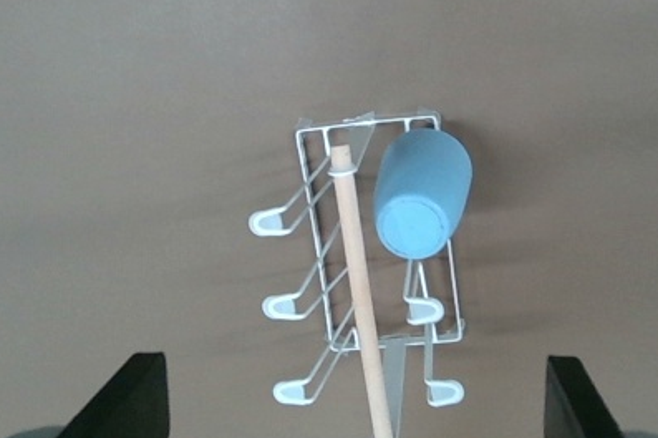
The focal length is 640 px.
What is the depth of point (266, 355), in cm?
66.9
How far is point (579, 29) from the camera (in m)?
0.577
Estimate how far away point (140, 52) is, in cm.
60.7
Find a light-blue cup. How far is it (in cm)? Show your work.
Position in the image: (426, 168)
Endpoints: (377, 184), (464, 203)
Size in pixels = sqrt((464 - 377)^2 + (203 - 184)^2) = 89 px
Physical size ≈ 6.8 cm
Distance from the camera = focal length * physical size / size in pixels = 640 * 6.8 / 89 = 48.9 cm
